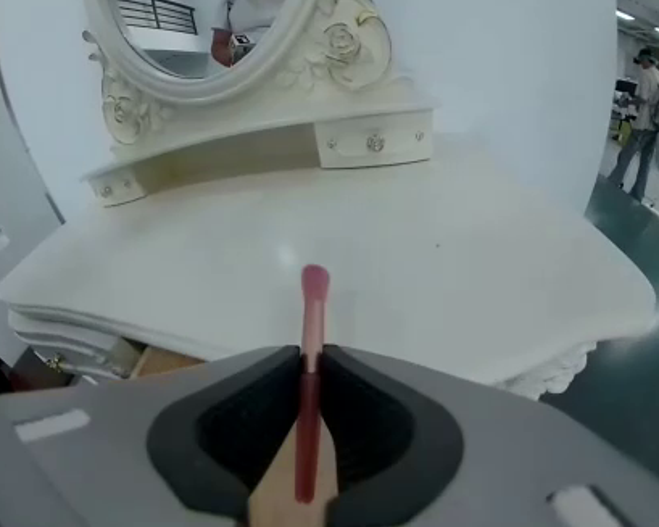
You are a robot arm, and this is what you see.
Looking at this photo, is point (187,166) or point (126,374) farther from where the picture was taken?
=> Point (187,166).
Out of point (532,337) and point (498,232), which is closer in?
=> Point (532,337).
Which one is farther, camera-wise: point (314,255) or point (229,329)?
=> Point (314,255).
Please report the distance between the lens and point (440,36). I need it in cm.
=> Roughly 29.4 centimetres.
Roughly how far is point (314,255) from point (126,374) in the actual scene? I need it in cm.
=> Roughly 26.8 centimetres.
Determine the distance from point (498,232) to point (187,166). I need it in cm.
=> Roughly 57.1 centimetres.
